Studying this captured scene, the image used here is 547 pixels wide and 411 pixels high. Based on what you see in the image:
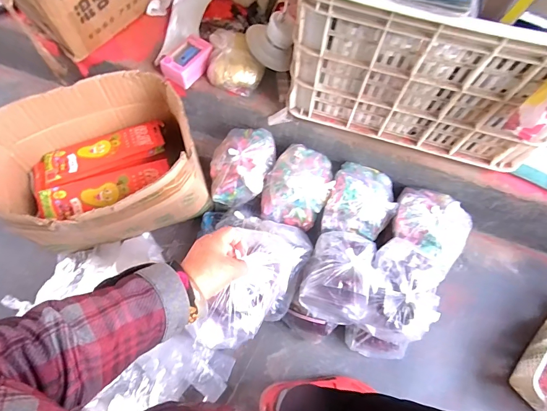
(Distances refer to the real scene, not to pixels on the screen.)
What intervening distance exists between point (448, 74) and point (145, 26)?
72.9cm

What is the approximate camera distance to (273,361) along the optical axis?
2.371 feet

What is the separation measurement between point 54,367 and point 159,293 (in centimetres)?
10.2

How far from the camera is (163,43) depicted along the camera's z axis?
816 millimetres

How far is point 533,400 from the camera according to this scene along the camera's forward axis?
2.238 feet

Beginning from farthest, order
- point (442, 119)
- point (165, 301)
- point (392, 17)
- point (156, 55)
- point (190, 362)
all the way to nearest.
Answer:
point (156, 55)
point (190, 362)
point (442, 119)
point (392, 17)
point (165, 301)

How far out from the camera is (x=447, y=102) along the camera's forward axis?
1.913 ft

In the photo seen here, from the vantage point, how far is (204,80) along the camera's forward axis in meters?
0.78

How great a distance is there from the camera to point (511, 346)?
76.5 cm

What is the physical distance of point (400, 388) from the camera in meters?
0.72

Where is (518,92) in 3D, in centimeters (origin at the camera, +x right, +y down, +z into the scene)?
(37.5, -17.2, 52.6)

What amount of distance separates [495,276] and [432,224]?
0.30m

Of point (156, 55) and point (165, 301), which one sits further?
point (156, 55)

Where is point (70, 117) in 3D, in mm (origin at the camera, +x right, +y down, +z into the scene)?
(-419, -181, 713)

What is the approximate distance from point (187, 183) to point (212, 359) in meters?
0.37

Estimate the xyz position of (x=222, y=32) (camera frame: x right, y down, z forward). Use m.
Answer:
(-0.113, -0.381, 0.759)

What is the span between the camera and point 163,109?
0.78 meters

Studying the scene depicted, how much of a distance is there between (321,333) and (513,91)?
52.4cm

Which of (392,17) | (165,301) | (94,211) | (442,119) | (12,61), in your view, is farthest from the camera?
(12,61)

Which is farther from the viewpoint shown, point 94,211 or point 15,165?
point 15,165

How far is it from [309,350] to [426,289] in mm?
280

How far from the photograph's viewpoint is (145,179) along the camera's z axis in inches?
27.82
